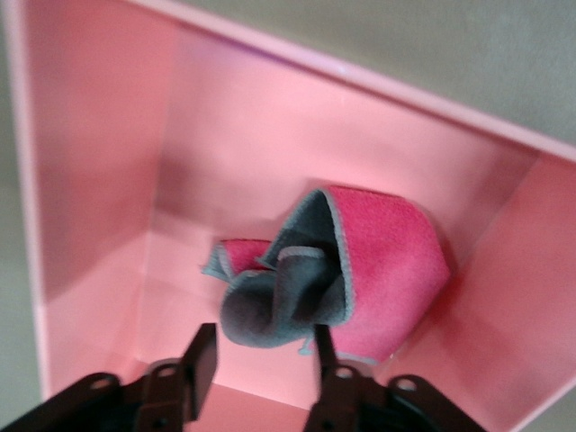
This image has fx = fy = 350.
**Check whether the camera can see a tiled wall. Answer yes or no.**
no

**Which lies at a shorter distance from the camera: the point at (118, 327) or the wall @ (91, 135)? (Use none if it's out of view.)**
wall @ (91, 135)

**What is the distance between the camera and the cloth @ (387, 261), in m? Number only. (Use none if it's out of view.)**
0.213

